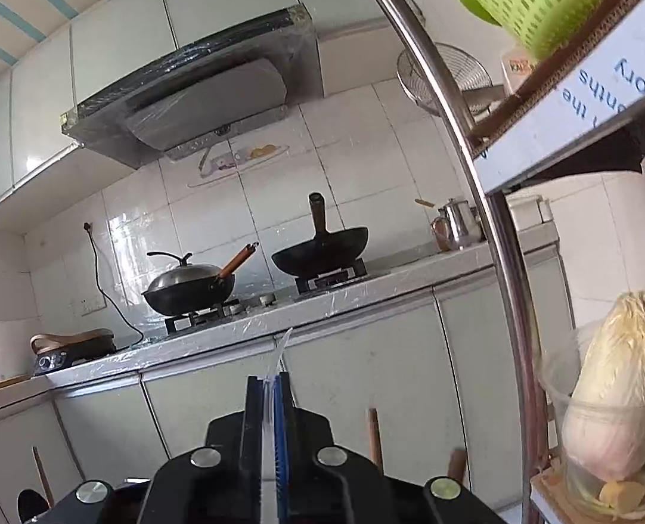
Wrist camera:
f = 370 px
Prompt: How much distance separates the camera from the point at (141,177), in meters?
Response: approximately 1.496m

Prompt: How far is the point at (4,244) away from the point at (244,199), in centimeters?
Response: approximately 130.0cm

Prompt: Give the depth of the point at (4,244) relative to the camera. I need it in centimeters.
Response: approximately 135.5cm

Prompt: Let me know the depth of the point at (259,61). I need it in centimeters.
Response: approximately 109.3cm

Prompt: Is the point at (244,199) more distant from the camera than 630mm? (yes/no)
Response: yes

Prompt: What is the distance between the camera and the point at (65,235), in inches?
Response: approximately 59.3in

